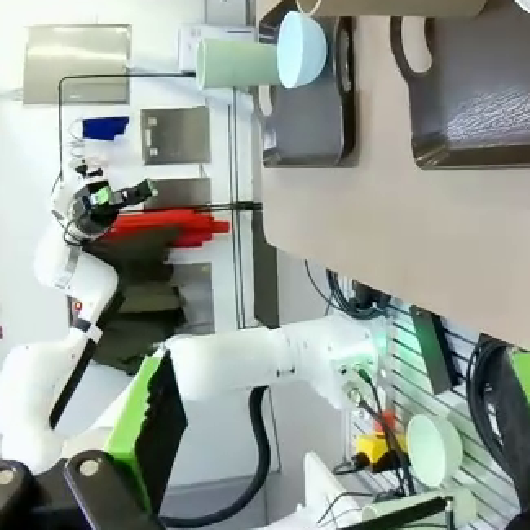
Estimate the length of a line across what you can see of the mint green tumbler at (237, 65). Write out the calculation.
True size ~ 7.5 cm
Edges: (236, 42), (238, 87)
Size in pixels = sqrt((238 - 236)**2 + (87 - 42)**2) = 45 px
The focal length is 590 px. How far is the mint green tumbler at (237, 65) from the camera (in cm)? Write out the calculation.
Distance from the camera = focal length * true size / size in pixels = 590 * 7.5 / 45 = 98.3 cm
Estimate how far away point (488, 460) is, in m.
0.77
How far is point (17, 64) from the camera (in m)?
4.01
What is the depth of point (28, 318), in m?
4.00
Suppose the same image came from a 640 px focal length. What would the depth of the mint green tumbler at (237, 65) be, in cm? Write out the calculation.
Distance from the camera = focal length * true size / size in pixels = 640 * 7.5 / 45 = 106.7 cm
